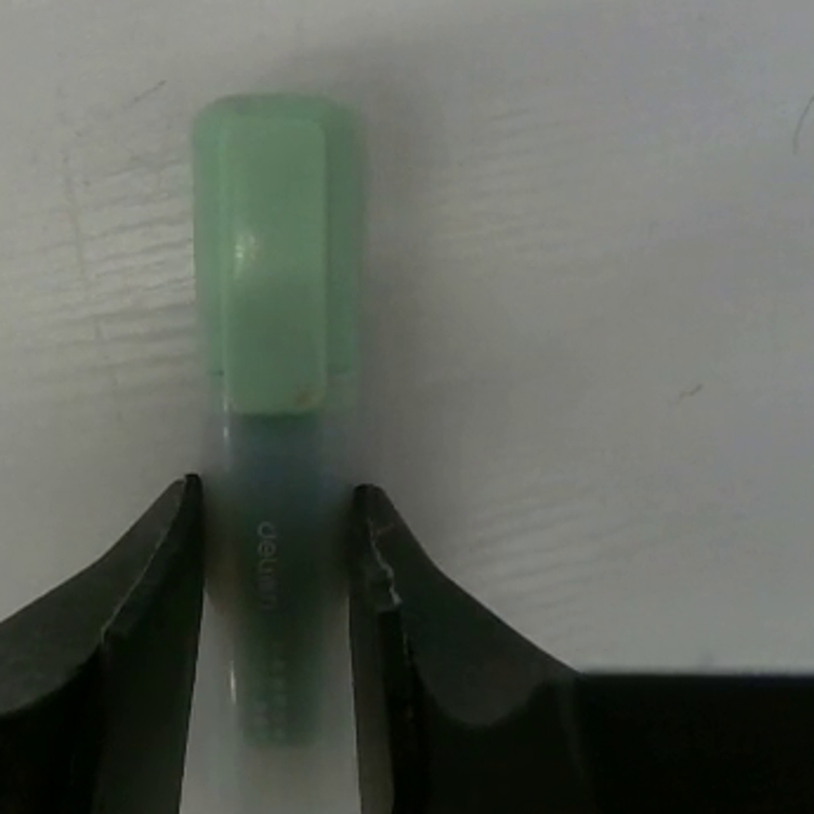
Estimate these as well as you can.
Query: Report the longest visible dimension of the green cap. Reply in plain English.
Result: 4.4 centimeters, roughly.
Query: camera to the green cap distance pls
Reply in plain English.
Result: 12.5 centimeters or so.
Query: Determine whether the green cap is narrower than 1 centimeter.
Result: No
